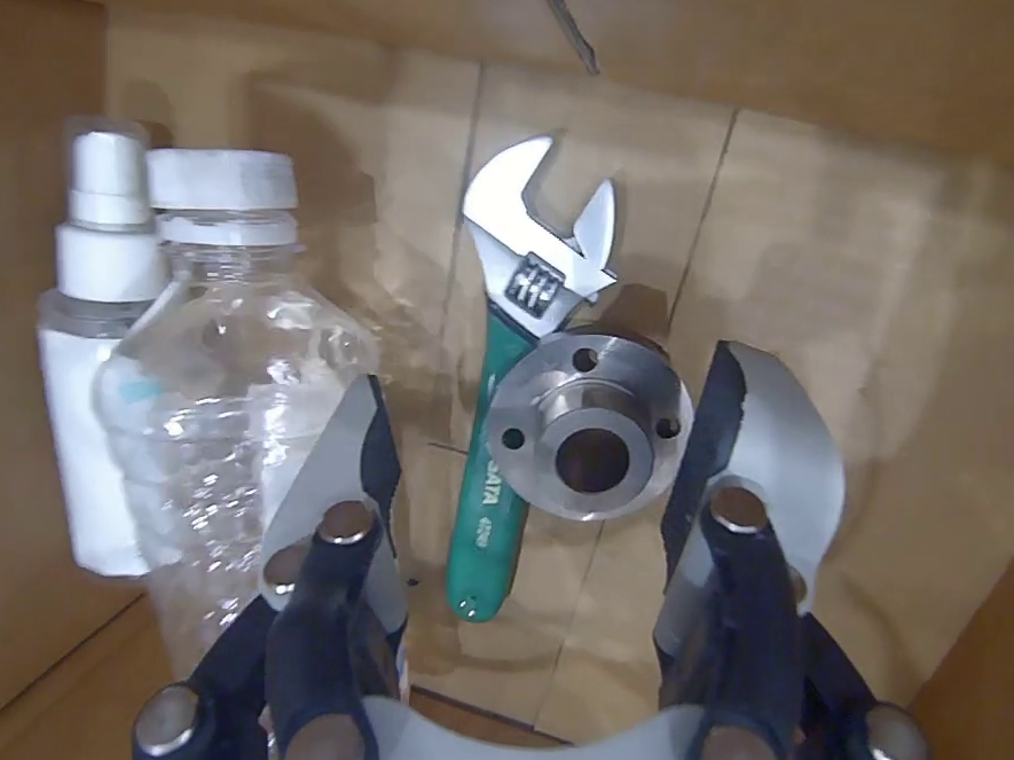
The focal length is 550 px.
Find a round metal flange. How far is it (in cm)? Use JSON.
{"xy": [592, 417], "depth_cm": 12.2}
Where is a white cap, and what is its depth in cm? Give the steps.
Pixel: (236, 181)
Edge pixels: (149, 178), (294, 182)
Span in the image = √((294 - 149)² + (182 - 178)²) = 145 px
Real span ≈ 3.2 cm
Depth = focal length · real span / span in the image = 550 · 3.2 / 145 = 12.1 cm
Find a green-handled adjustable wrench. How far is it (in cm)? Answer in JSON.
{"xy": [536, 274], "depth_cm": 13.9}
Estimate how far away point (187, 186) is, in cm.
12.1
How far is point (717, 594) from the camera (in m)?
0.075
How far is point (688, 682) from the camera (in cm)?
6.7
